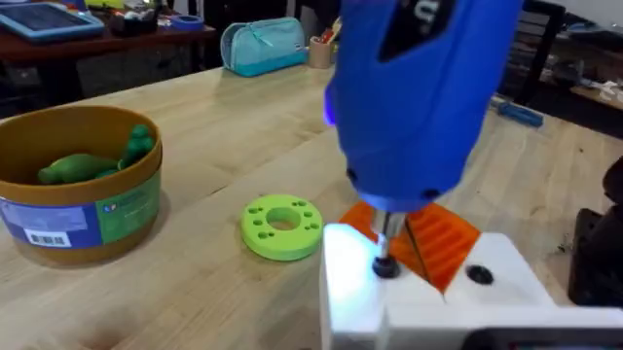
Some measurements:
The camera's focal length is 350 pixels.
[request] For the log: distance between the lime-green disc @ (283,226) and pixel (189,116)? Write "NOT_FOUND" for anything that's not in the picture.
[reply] 27.1 cm
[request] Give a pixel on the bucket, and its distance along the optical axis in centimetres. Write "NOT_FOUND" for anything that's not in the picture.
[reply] (83,185), 25.7 cm
